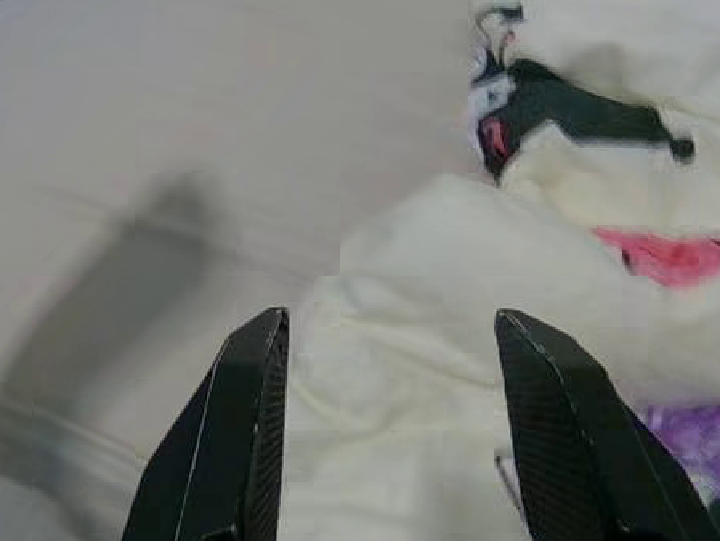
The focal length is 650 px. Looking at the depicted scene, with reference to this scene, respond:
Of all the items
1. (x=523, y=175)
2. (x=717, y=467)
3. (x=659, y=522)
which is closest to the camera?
(x=659, y=522)

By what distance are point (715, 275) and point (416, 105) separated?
0.274m

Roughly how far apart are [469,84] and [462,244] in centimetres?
23.2

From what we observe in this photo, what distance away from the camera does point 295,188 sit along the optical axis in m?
0.490

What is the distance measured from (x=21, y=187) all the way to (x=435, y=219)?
357 millimetres

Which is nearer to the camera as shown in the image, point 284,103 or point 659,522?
point 659,522

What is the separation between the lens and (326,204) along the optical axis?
18.85 inches

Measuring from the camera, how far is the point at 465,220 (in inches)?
14.09

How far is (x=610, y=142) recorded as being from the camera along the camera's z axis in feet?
1.379

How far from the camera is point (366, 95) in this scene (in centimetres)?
53.7

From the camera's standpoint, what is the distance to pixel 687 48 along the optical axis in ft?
1.456

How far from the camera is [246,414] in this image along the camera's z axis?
0.081 meters

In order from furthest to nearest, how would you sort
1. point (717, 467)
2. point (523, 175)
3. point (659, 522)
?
point (523, 175)
point (717, 467)
point (659, 522)

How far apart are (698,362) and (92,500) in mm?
359

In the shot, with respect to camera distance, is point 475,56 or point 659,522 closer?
point 659,522

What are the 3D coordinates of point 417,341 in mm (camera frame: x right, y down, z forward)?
(30, 37, 341)

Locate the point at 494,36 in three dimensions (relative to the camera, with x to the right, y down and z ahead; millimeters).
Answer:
(106, -185, 510)

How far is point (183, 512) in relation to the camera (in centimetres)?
7.0

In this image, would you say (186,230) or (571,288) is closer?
(571,288)

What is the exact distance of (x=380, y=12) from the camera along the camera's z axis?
0.595 m

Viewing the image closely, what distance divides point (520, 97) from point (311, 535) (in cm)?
32.3

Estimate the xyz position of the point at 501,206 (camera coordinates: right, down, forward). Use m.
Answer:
(0.079, -0.036, 0.366)

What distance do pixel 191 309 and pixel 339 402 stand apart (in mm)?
159
